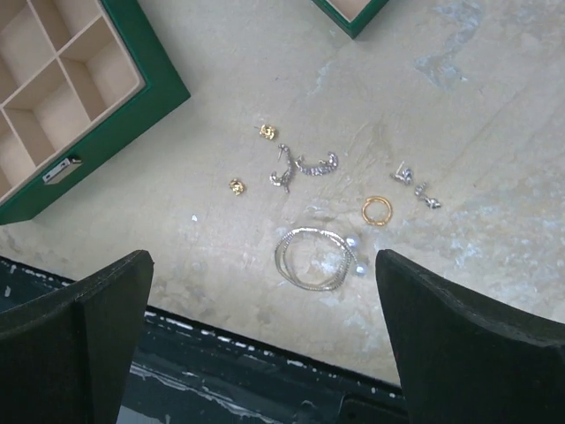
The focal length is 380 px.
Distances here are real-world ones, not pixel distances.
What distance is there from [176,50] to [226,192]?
0.419 ft

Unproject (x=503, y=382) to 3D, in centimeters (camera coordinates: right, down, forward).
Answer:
(4.0, 3.1, 7.1)

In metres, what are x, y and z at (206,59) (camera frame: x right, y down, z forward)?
(-0.064, -0.127, 0.319)

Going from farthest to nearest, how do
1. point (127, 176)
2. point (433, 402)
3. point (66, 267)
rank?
point (66, 267), point (127, 176), point (433, 402)

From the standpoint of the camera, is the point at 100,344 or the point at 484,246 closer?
the point at 100,344

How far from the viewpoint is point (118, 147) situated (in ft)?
1.129

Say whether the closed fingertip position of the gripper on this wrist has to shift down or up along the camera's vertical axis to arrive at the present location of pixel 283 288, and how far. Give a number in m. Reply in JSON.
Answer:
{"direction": "down", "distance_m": 0.048}

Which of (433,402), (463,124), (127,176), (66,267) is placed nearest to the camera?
(433,402)

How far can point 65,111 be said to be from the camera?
35.7cm

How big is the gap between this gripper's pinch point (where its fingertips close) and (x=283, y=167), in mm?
175

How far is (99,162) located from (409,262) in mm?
316

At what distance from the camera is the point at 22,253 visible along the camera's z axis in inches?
15.94

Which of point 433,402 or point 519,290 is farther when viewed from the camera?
point 519,290

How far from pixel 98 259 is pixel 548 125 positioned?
397mm

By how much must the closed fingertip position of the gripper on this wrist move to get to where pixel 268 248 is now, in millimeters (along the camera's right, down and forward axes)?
(-4, 14, 179)

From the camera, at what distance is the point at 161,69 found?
302 mm

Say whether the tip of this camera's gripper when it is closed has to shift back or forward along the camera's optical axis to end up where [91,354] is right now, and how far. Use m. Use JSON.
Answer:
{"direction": "back", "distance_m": 0.054}

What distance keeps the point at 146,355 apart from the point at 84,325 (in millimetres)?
316

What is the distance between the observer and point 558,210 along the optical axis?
0.883 ft

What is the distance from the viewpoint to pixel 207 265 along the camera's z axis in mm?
347

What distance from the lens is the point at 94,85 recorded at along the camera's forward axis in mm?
342

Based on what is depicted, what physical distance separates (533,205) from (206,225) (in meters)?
0.254

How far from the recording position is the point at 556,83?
10.19 inches

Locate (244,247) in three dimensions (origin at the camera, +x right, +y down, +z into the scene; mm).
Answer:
(-33, 31, 334)

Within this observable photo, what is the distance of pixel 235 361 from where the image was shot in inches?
13.74

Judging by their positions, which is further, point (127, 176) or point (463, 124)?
point (127, 176)

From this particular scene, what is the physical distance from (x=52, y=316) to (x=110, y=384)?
0.128ft
